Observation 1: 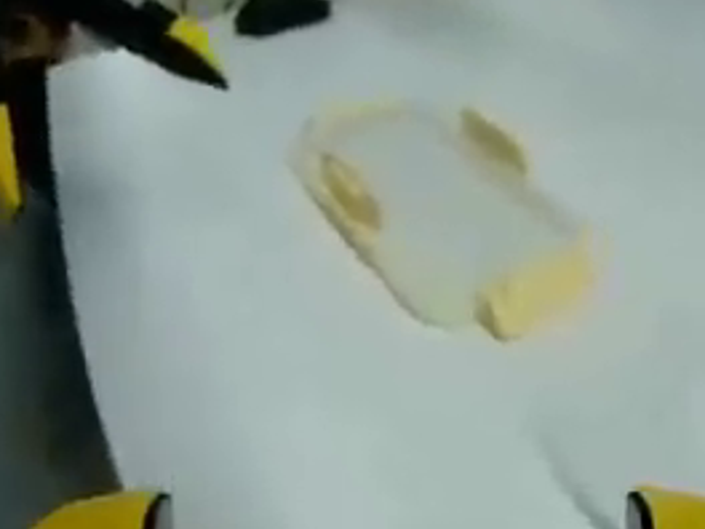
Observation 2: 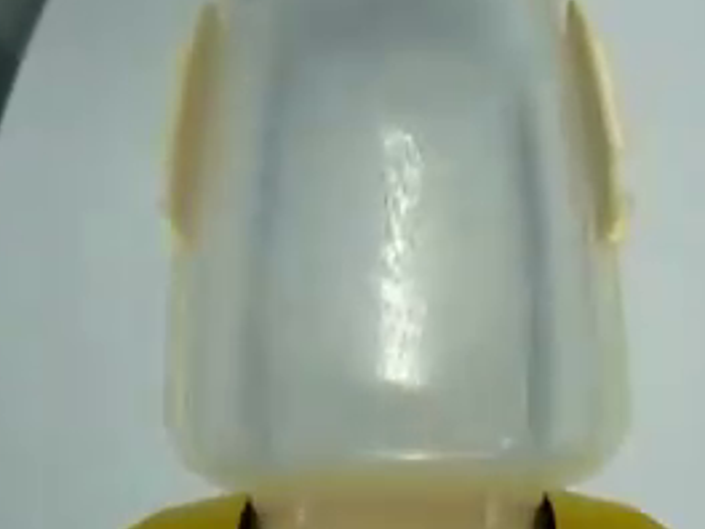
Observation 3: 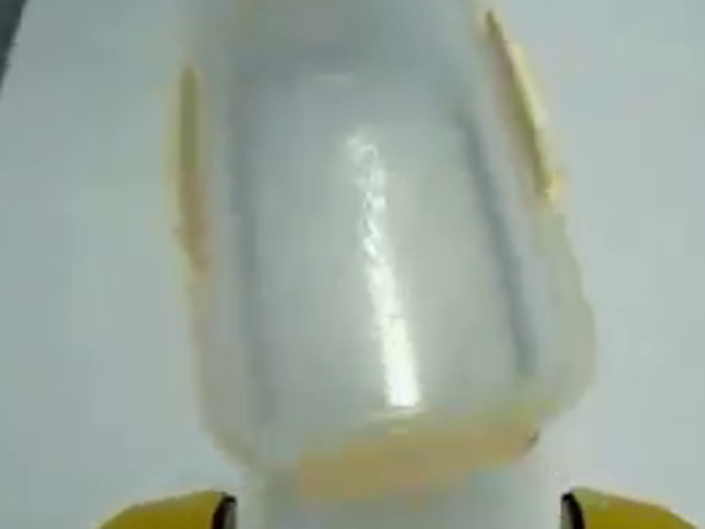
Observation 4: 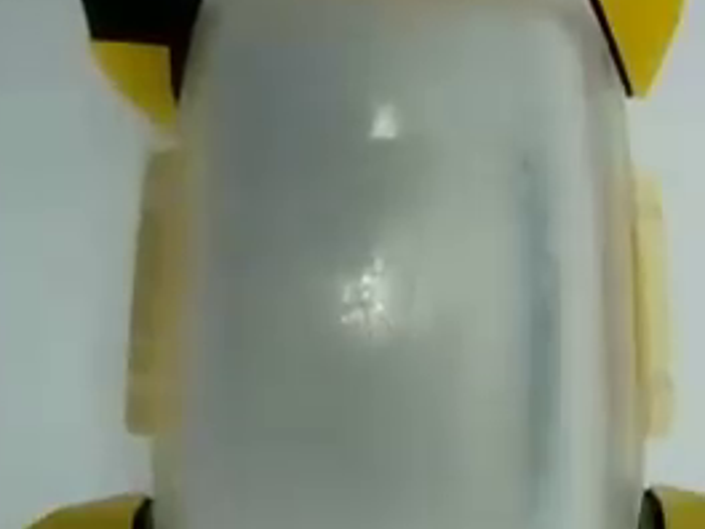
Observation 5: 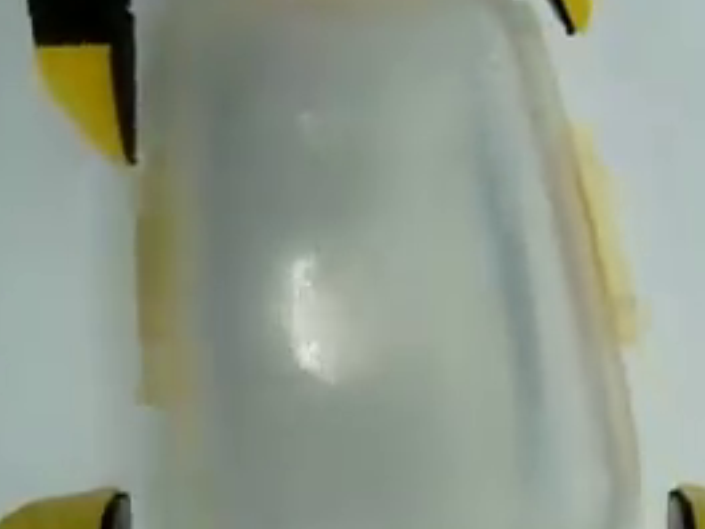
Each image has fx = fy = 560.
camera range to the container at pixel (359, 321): 19.6 cm
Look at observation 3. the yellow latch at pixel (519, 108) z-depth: 24.3 cm
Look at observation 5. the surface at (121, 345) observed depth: 18.8 cm
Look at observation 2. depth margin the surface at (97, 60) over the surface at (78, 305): 3.4 cm
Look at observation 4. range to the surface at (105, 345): 18.1 cm
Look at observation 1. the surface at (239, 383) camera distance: 23.3 cm
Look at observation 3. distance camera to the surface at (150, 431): 21.4 cm
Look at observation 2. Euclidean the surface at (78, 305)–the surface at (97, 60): 12.3 cm
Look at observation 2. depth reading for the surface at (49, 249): 22.3 cm
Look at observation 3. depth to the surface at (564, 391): 20.5 cm
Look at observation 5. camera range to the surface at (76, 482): 17.5 cm
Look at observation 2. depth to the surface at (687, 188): 20.4 cm
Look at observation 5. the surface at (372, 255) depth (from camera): 20.2 cm
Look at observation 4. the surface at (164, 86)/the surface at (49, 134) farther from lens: the surface at (49, 134)
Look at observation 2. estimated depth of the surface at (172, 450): 19.7 cm
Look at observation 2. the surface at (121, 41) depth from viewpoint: 25.0 cm
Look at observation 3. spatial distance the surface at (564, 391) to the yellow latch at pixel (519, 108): 12.7 cm
